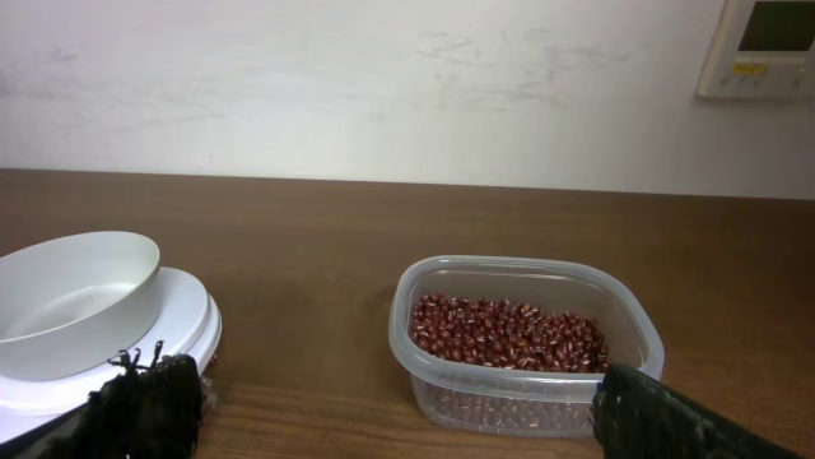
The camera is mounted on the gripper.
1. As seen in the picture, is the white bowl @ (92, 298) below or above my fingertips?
In the picture, the white bowl @ (92, 298) is above the fingertips.
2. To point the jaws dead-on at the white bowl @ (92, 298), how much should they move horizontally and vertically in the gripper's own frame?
Shift 9.7 in left and 4.4 in down.
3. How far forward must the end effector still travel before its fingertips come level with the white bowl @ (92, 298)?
Roughly 7.7 in ahead of the tips.
